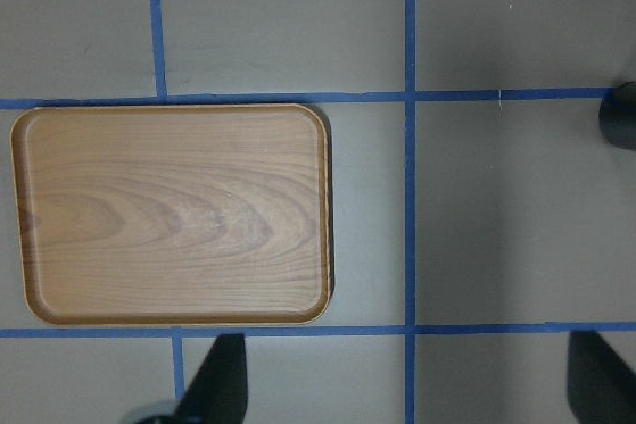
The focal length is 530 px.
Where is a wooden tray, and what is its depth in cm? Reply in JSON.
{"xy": [166, 215], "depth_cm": 52.8}
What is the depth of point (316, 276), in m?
0.535
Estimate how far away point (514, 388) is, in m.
0.550
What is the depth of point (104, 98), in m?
0.515
